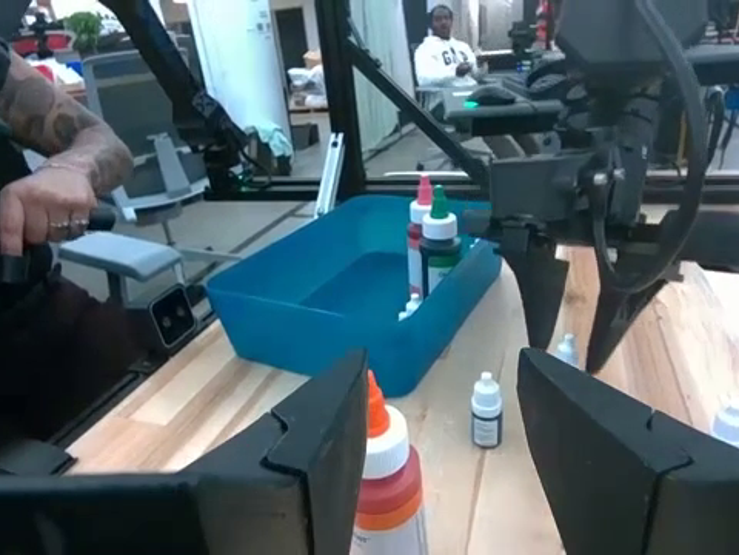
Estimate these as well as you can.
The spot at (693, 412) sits 30.7 cm from the camera.
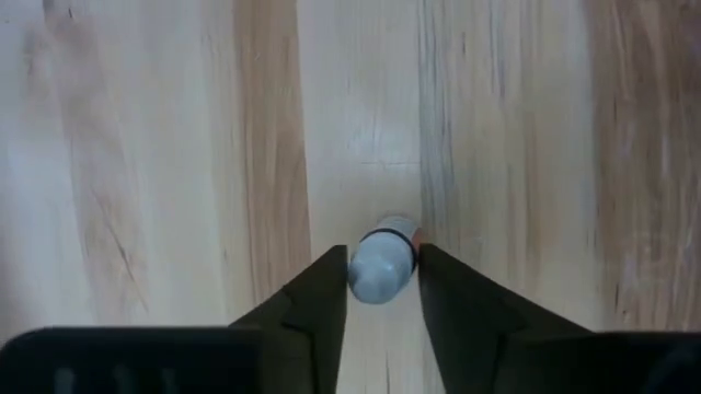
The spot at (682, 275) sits 10.8 cm from the camera.
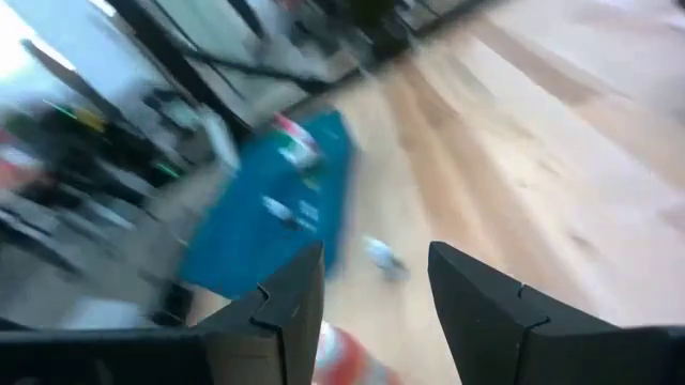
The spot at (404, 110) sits 52.4 cm from the camera.
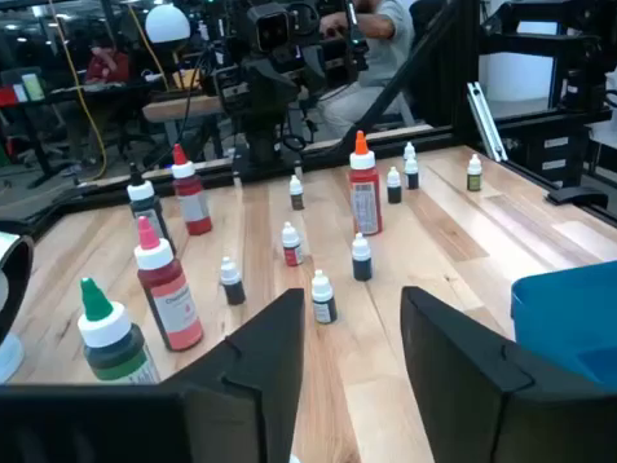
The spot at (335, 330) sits 35.6 cm from the camera.
